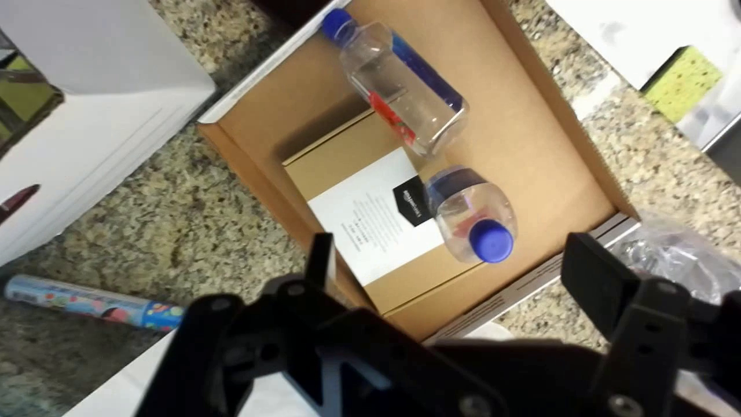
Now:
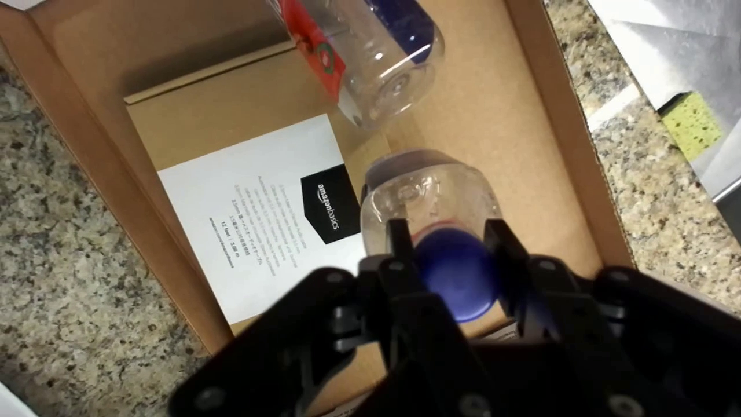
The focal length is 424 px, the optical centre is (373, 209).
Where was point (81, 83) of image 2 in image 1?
[251, 156]
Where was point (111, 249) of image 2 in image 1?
[282, 251]
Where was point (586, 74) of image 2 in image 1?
[577, 76]
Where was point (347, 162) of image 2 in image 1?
[420, 173]
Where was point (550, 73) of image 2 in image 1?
[547, 87]
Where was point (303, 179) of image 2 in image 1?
[394, 189]
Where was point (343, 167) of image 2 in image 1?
[417, 176]
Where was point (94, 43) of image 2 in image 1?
[254, 131]
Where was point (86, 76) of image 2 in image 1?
[253, 151]
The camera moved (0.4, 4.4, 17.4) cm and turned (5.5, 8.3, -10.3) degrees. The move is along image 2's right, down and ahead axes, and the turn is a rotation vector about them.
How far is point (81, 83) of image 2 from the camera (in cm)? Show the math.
Same point in image 1: (251, 156)
Lens distortion: small
Without the rotation = (251, 156) rotated by (-5.5, -8.3, 10.3) degrees = (192, 168)
Disparity in x = 192 - 81 = 111 px
Pixels from centre = 192 - 373 = -181 px
Depth = (focal length * move right - pixels from centre * move ahead) / disparity = (424 * 0.4 - (-181) * 17.4) / 111 = (169.6 - (-3149.4)) / 111 = 3319 / 111 = 29.9 cm
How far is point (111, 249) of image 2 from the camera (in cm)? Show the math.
Same point in image 1: (282, 251)
Lens distortion: small
Without the rotation = (282, 251) rotated by (-5.5, -8.3, 10.3) degrees = (204, 272)
Disparity in x = 204 - 111 = 93 px
Pixels from centre = 204 - 373 = -169 px
Depth = (focal length * move right - pixels from centre * move ahead) / disparity = (424 * 0.4 - (-169) * 17.4) / 93 = (169.6 - (-2940.6)) / 93 = 3110.2 / 93 = 33.4 cm
